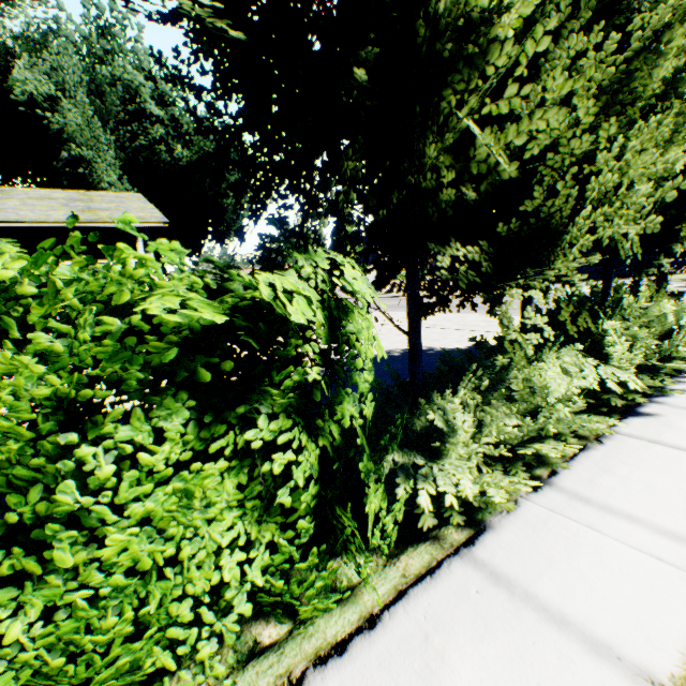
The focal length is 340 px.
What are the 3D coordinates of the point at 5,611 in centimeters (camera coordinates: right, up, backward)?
(-119, -95, -121)

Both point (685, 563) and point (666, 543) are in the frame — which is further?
point (666, 543)

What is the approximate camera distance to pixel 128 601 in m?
1.47

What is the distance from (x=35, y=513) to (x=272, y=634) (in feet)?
5.24

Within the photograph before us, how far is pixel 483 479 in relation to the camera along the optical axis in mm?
3021

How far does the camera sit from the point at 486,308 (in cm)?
1688

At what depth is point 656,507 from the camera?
8.84 ft

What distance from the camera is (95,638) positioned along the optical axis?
1.22 m

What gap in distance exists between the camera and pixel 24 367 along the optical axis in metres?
1.22

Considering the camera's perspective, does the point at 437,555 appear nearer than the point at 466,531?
Yes

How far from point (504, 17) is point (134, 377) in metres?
3.49

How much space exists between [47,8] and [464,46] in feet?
104

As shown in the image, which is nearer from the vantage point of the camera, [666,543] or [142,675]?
[142,675]

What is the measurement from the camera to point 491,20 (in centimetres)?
195

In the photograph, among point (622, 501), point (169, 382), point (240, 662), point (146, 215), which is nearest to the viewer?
point (169, 382)

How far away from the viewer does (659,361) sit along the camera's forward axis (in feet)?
17.6

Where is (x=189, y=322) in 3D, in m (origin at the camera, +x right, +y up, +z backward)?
(-0.66, 0.09, -1.48)

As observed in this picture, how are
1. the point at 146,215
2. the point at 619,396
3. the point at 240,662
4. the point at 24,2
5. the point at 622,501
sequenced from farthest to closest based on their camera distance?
the point at 24,2 > the point at 146,215 > the point at 619,396 > the point at 622,501 > the point at 240,662

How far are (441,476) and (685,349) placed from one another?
494cm

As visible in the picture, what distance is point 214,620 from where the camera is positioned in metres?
1.52

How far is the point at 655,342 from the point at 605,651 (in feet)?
15.7

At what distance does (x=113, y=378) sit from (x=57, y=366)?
0.19m

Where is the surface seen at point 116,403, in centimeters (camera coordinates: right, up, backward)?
(-153, -41, -231)
